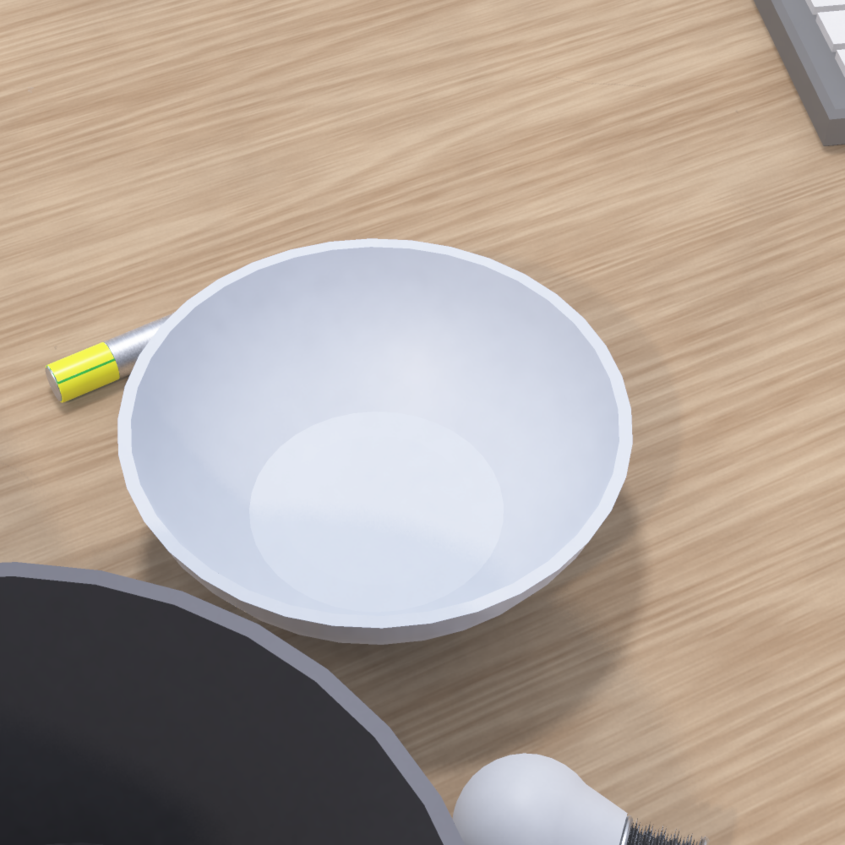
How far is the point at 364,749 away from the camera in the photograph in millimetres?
281

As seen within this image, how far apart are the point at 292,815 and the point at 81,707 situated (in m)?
0.04

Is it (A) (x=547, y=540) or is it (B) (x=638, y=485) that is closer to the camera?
(A) (x=547, y=540)

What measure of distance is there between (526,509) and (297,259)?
0.08 metres

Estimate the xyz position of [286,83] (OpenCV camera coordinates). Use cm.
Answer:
(-4.2, -10.5, 53.5)

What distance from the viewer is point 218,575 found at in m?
0.36

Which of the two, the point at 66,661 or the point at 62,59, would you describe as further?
the point at 62,59

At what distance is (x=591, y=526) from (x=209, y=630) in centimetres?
11.1

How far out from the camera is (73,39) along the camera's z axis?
21.58 inches

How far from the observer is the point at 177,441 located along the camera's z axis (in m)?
0.41

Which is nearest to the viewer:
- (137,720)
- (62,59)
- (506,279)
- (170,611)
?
(170,611)

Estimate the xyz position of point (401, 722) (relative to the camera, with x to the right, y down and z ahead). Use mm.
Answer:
(-5, 67, 387)

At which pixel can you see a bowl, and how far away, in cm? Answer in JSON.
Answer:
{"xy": [374, 438], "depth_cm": 43.6}

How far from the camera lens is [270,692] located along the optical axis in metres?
0.29

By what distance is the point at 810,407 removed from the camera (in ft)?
1.48

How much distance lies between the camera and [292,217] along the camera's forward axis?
0.49 meters

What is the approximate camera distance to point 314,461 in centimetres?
43.0

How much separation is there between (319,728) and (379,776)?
0.02m
